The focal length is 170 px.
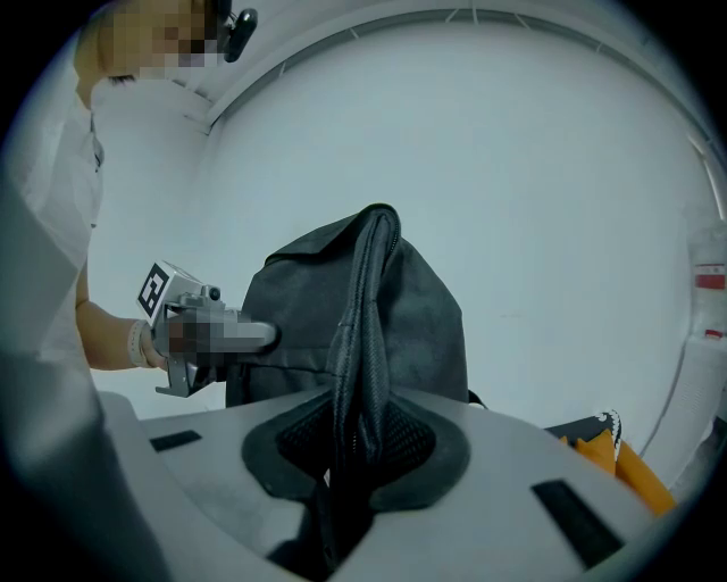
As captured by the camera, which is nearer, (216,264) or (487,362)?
(487,362)

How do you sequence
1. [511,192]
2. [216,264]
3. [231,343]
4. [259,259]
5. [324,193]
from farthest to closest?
[216,264] → [259,259] → [324,193] → [511,192] → [231,343]

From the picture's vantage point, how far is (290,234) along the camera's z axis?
23.76 inches

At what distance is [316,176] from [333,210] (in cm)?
17.9

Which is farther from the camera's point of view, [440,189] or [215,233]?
[215,233]

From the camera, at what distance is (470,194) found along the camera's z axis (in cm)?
37.3

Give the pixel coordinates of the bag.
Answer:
[425, 319]

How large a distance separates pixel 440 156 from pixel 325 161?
1.308 ft

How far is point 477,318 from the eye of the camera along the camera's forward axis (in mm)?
385

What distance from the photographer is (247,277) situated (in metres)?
0.718

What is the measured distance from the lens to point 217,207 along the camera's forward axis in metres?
0.877

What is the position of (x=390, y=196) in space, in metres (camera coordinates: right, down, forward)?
(0.077, -0.283, 0.456)

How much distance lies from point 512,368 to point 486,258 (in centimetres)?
30.1

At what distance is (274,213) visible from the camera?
0.639 metres

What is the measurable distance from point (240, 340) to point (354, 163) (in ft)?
1.967

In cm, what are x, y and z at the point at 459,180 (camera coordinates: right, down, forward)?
(26.0, -30.8, 38.1)

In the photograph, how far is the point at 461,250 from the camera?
394 mm

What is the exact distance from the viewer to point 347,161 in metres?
0.503
